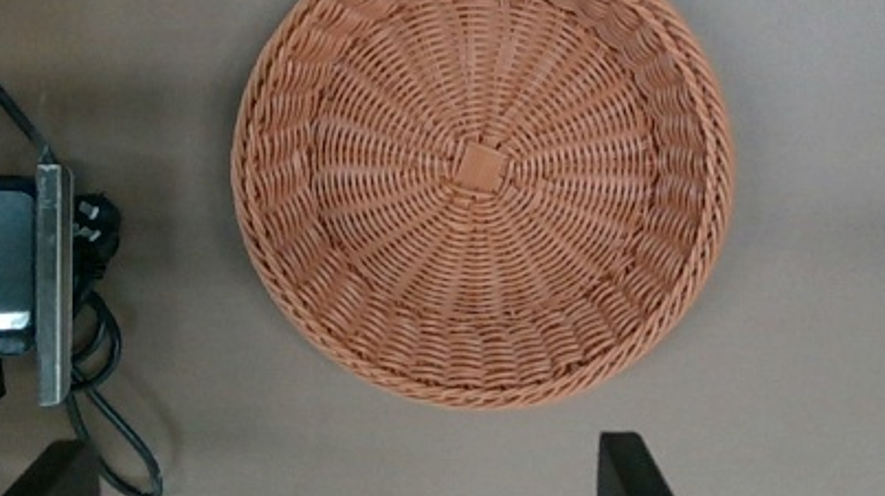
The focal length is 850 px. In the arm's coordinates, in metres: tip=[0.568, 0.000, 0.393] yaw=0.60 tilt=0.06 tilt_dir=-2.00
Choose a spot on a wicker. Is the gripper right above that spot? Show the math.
Wicker: pixel (486, 141)
Where the gripper would land: (474, 127)
Error right in the image ~ 0.007 m
Error up in the image ~ -0.009 m
Image right, in the arm's axes = (cos(yaw), sin(yaw)) = (cos(0.60), sin(0.60)) = (0.825, 0.565)
Image up, in the arm's axes = (-sin(yaw), cos(yaw)) = (-0.565, 0.825)
Move = error right * image right + error up * image up = 0.007 * (0.825, 0.565) + (-0.009) * (-0.565, 0.825) = (0.011, -0.003) m
New position = tip + move = (0.568, 0.000) + (0.011, -0.003) = (0.579, -0.003) m
Length of the move = sqrt(0.011**2 + (-0.003)**2) = 0.011 m
Lined up (within 0.02 m)? 0.011 < 0.02, so yes
